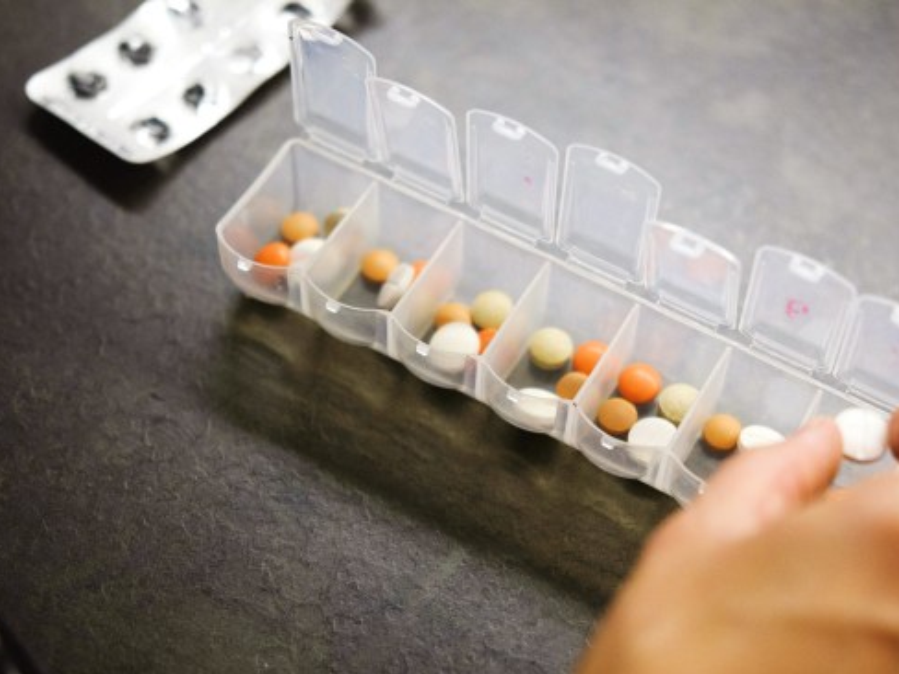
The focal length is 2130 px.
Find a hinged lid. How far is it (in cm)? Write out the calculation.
Location: (605, 212)
Endpoints: (594, 148), (619, 280)
Span in pixels = √((619 - 594)² + (280 - 148)²) = 134 px
Real span ≈ 2.7 cm
Distance from the camera = focal length · real span / span in pixels = 2130 · 2.7 / 134 = 42.9 cm
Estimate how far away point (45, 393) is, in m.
0.434
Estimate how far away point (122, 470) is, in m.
0.424
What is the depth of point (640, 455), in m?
0.414
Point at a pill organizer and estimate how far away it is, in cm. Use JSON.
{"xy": [559, 275], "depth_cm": 43.9}
